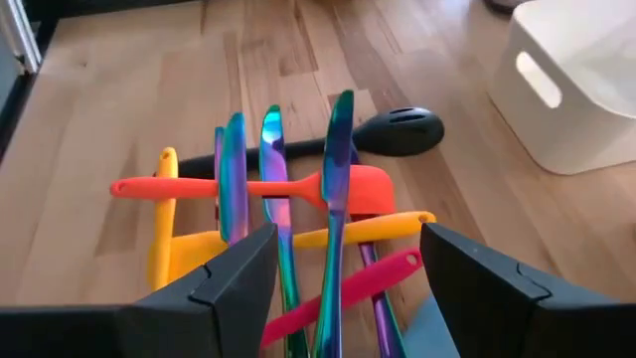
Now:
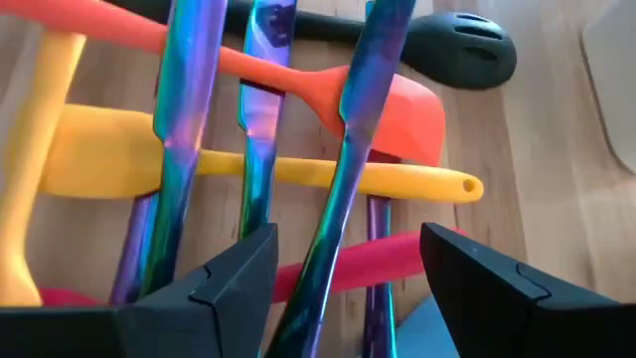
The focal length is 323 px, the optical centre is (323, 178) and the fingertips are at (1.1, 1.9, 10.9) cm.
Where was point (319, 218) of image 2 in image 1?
[325, 264]
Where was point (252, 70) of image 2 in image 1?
[267, 189]
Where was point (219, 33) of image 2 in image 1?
[244, 173]
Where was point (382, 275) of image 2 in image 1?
[380, 286]
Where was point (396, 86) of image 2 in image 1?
[353, 172]
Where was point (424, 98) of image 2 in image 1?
[375, 174]
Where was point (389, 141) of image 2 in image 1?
[358, 206]
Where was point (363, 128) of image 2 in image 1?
[338, 203]
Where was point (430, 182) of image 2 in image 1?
[394, 224]
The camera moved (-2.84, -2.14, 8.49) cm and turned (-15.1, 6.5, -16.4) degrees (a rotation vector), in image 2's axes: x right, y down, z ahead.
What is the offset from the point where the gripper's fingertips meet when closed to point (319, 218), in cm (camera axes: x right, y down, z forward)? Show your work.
Same point in image 1: (325, 264)
Lens distortion: small
Corrected for the turn = (325, 264) rotated by (15.1, -6.5, 16.4) degrees = (277, 170)
Disparity in y = 170 − 218 = -48 px
Pixels from centre = 170 − 178 = -8 px
Depth = (focal length × move down − pixels from centre × move ahead) ÷ disparity = (323 × (-2.14) − (-8) × 8.49) ÷ (-48) = (-691.22 − (-67.92)) ÷ (-48) = -623.3 ÷ (-48) = 13.0 cm
Right of the camera = (x − centre x) × depth ÷ focal length = (319 − 323) × 13.0 ÷ 323 = -0.2 cm
Down from the camera = (y − centre y) × depth ÷ focal length = (218 − 178) × 13.0 ÷ 323 = 1.6 cm
Offset = (right, down, depth) − fingertips = (-0.2, 1.6, 13.0) − (1.1, 1.9, 10.9) = (-1.3, -0.3, 2.1) cm
Between the fingers? no
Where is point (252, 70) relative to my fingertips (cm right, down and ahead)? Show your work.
Same point in image 1: (267, 189)
Lens distortion: small
Corrected for the turn = (267, 189) rotated by (15.1, -6.5, 16.4) degrees = (238, 80)
Disparity in x = 238 − 252 = -14 px
Pixels from centre = 238 − 323 = -85 px
Depth = (focal length × move right − pixels from centre × move ahead) ÷ disparity = (323 × (-2.84) − (-85) × 8.49) ÷ (-14) = (-917.32 − (-721.65)) ÷ (-14) = -195.67 ÷ (-14) = 14.0 cm
Right of the camera = (x − centre x) × depth ÷ focal length = (252 − 323) × 14.0 ÷ 323 = -3.1 cm
Down from the camera = (y − centre y) × depth ÷ focal length = (70 − 178) × 14.0 ÷ 323 = -4.7 cm
Offset = (right, down, depth) − fingertips = (-3.1, -4.7, 14.0) − (1.1, 1.9, 10.9) = (-4.2, -6.6, 3.1) cm
Between the fingers? no
